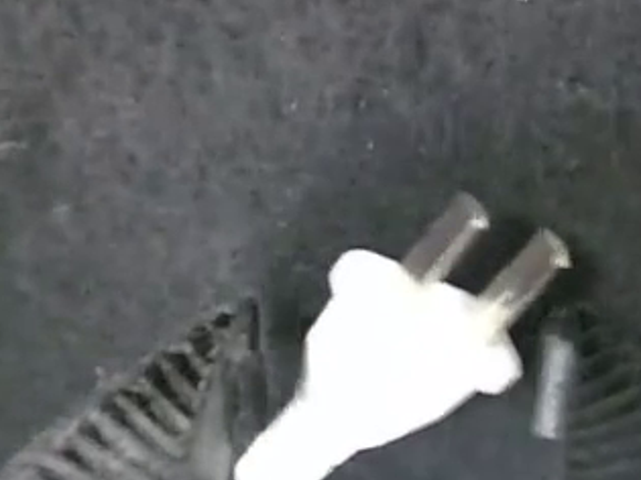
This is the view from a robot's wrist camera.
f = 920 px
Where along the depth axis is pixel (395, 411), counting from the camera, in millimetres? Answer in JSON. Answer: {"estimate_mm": 117}
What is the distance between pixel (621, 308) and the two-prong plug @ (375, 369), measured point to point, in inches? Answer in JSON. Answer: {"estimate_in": 1.2}
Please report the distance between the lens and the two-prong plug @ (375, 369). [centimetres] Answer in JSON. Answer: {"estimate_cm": 11.5}
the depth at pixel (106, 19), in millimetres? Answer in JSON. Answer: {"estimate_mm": 111}
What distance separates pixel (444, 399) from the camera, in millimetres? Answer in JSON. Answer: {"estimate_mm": 116}
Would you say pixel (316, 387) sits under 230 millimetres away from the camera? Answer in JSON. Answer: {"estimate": true}
